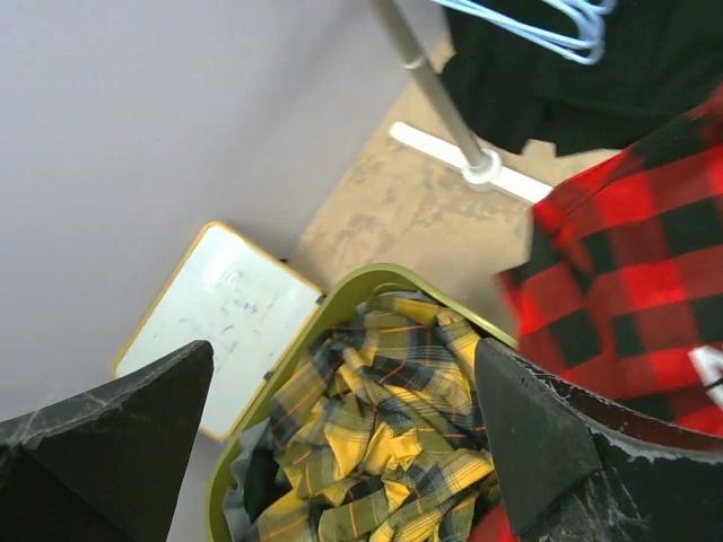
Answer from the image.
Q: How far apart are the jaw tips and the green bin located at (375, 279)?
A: Around 36.1 cm to the green bin located at (375, 279).
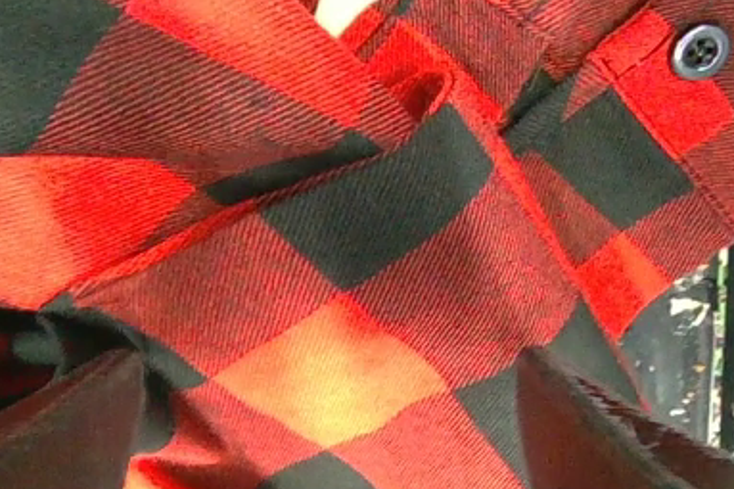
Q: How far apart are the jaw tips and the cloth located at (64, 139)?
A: Around 6.6 cm to the cloth located at (64, 139).
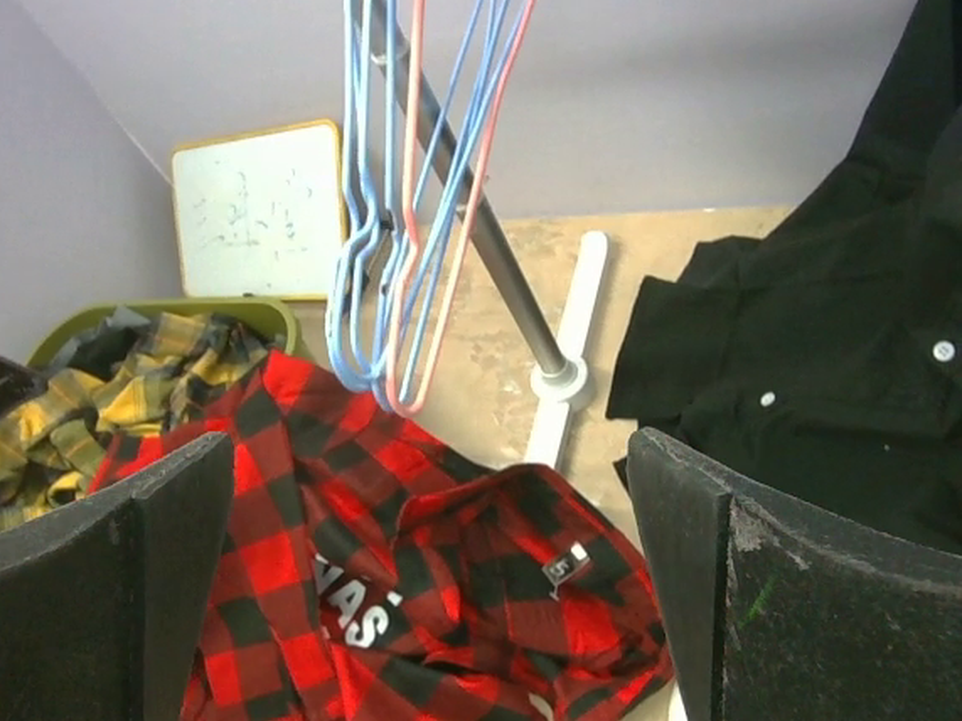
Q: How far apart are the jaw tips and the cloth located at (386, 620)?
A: Around 40.0 cm to the cloth located at (386, 620).
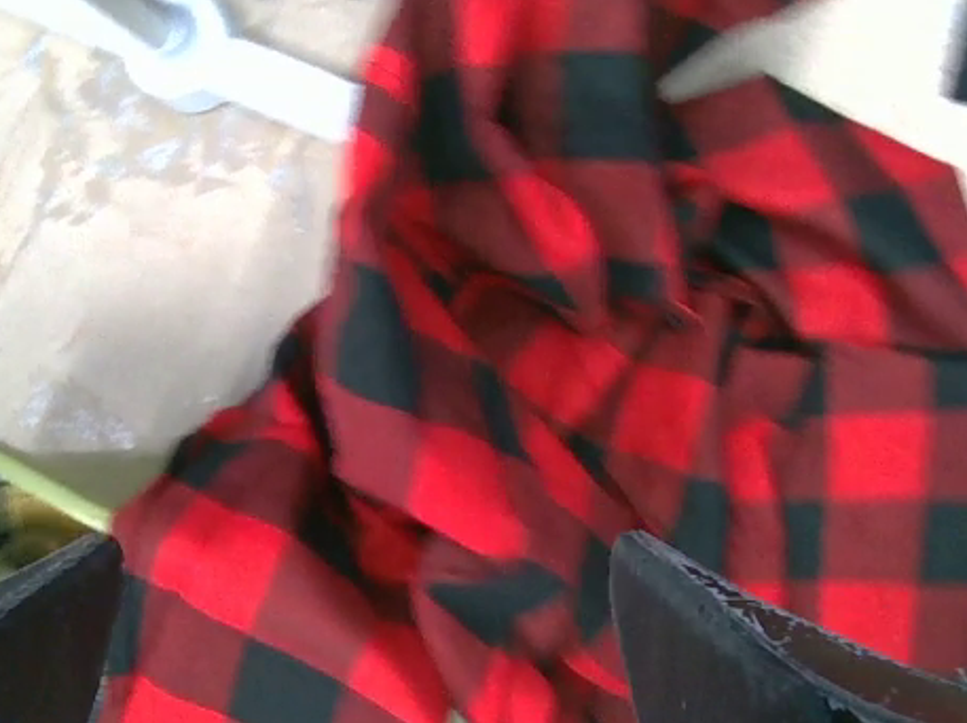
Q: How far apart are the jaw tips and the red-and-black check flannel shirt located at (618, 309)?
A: Around 22.2 cm to the red-and-black check flannel shirt located at (618, 309).
